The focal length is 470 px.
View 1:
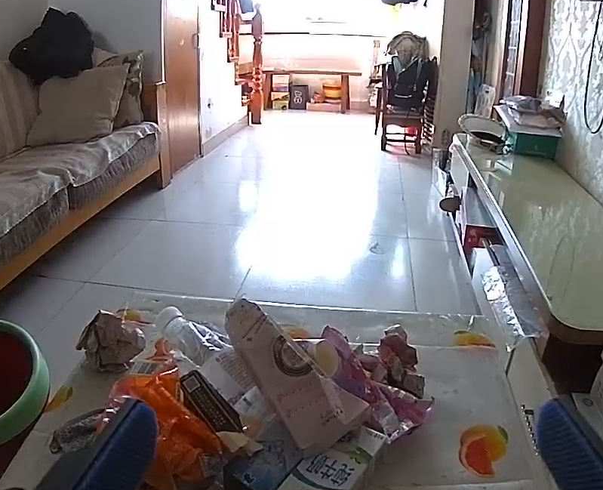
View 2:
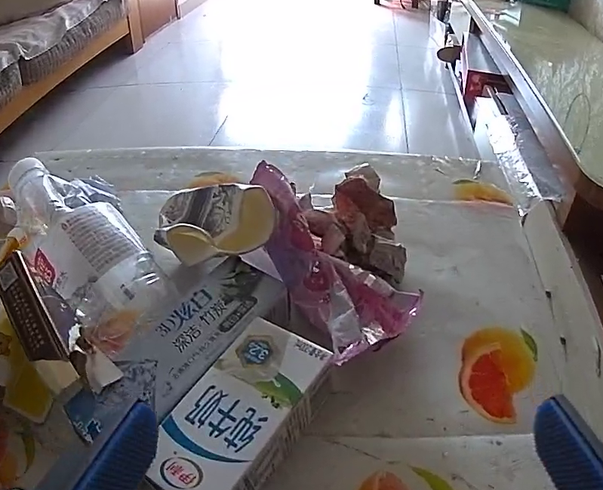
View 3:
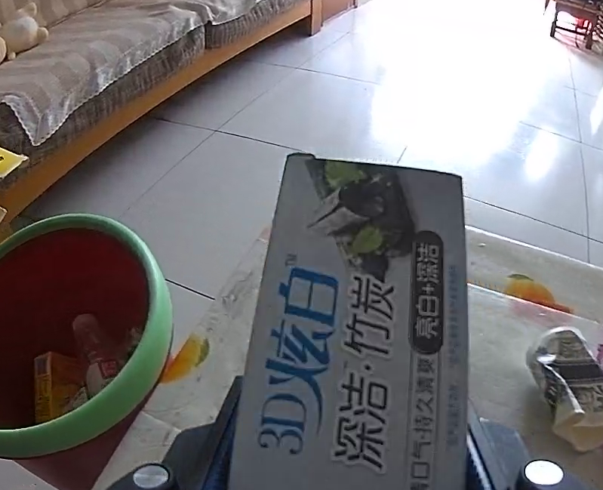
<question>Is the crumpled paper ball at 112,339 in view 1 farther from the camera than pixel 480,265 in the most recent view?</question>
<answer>Yes.</answer>
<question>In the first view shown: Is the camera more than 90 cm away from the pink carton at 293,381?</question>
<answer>No.</answer>
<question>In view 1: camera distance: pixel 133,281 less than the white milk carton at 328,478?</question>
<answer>No.</answer>
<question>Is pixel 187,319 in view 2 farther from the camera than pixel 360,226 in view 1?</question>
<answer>No.</answer>
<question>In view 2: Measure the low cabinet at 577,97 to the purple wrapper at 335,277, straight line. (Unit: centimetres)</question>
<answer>Around 70.2 cm.</answer>
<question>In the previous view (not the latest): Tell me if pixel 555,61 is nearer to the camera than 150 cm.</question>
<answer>Yes.</answer>
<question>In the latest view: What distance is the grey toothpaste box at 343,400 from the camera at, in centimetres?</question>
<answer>Around 8.4 cm.</answer>
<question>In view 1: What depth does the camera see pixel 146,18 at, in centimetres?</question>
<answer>Around 218.8 cm.</answer>
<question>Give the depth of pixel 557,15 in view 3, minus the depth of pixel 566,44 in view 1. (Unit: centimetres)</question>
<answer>87.5 cm.</answer>
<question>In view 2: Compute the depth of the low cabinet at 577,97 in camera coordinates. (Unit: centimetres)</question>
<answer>Around 70.4 cm.</answer>
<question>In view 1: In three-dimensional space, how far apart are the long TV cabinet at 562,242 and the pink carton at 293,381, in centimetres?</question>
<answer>Around 84.9 cm.</answer>
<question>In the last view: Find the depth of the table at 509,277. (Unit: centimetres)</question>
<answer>Around 40.0 cm.</answer>
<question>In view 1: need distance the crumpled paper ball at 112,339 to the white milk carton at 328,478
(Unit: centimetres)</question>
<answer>Around 29.6 cm.</answer>
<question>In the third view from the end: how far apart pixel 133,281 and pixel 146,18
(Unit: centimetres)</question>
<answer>Around 150.1 cm.</answer>
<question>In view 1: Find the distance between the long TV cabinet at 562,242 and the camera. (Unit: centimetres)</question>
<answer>Around 95.9 cm.</answer>
